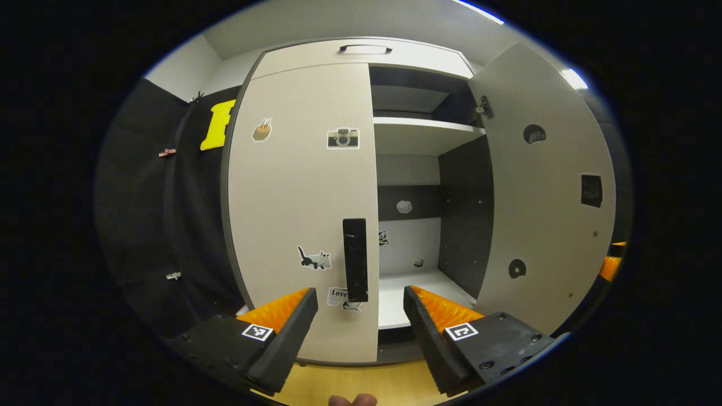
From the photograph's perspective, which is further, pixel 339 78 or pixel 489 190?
pixel 489 190

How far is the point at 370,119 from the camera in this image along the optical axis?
259 millimetres

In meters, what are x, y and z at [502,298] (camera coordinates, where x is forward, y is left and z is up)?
(0.234, -0.270, -0.204)

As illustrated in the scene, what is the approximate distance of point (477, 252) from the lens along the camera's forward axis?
1.239 feet

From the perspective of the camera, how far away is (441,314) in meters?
0.092

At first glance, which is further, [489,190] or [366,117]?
[489,190]

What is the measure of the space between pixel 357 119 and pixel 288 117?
117mm

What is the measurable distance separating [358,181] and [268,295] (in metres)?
0.288

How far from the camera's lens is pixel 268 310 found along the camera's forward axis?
3.66 inches

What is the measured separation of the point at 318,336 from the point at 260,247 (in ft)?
0.824

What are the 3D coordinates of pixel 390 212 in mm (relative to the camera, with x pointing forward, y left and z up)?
(593, -82, -23)

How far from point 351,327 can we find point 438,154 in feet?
1.979

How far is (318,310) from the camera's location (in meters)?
0.279

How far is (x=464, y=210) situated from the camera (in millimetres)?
448

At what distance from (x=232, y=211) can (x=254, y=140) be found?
0.141 meters

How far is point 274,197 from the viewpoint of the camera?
0.259 metres

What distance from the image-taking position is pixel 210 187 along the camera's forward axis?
1.894 ft

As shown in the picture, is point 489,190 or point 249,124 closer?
point 249,124

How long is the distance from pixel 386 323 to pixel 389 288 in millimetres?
177

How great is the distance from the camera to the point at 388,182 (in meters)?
0.584

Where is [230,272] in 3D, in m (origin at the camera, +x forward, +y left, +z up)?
(0.620, 0.619, -0.346)
